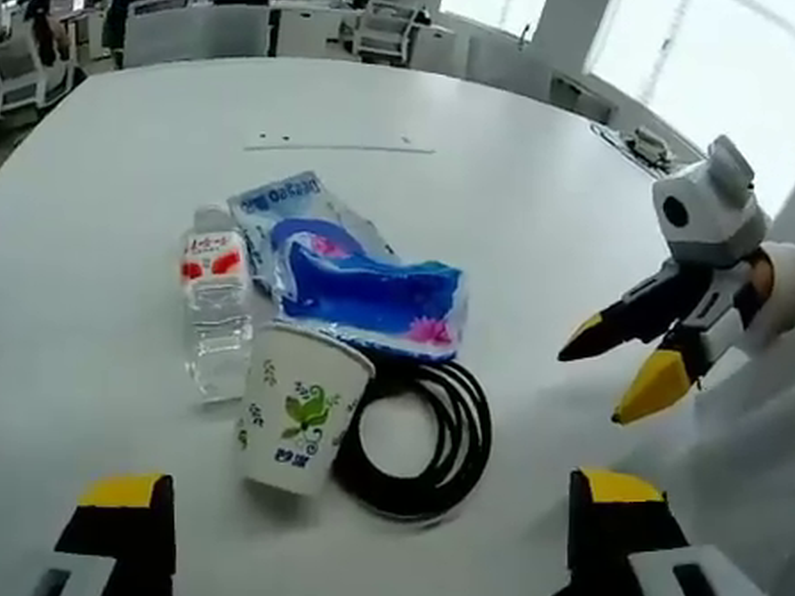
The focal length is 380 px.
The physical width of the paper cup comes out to 0.057 m.
